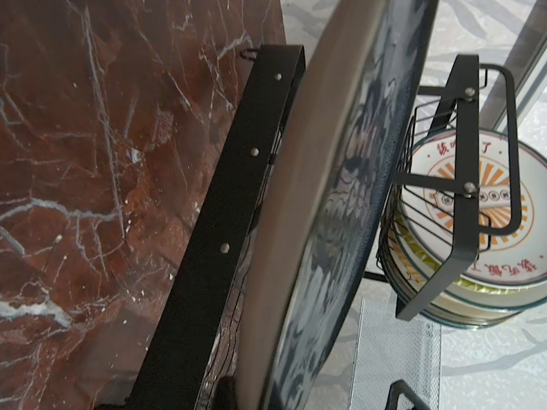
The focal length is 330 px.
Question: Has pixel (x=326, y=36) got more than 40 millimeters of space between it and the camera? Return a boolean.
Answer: true

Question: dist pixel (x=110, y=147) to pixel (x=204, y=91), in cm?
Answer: roughly 13.7 centimeters

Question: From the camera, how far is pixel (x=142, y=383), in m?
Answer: It's roughly 0.236 meters from the lens.

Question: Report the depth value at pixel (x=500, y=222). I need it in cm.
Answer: 37.0 centimeters or so.

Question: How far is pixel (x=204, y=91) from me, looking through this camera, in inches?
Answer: 12.9 inches from the camera.

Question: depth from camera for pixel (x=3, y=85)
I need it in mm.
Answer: It's 146 millimeters away.

